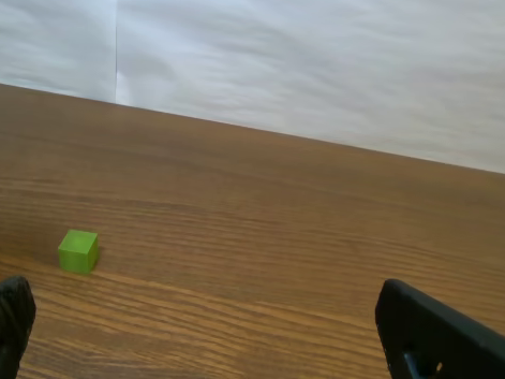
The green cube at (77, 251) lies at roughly 30 centimeters from the camera.
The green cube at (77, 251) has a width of 3 centimeters.
